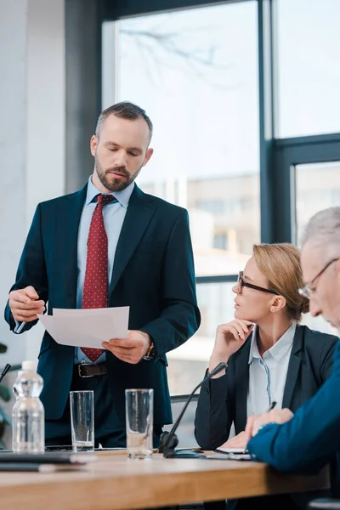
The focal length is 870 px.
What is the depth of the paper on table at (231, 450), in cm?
206.7
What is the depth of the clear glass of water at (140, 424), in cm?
196.1
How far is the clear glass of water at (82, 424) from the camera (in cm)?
226.6
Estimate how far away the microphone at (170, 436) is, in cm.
203.7
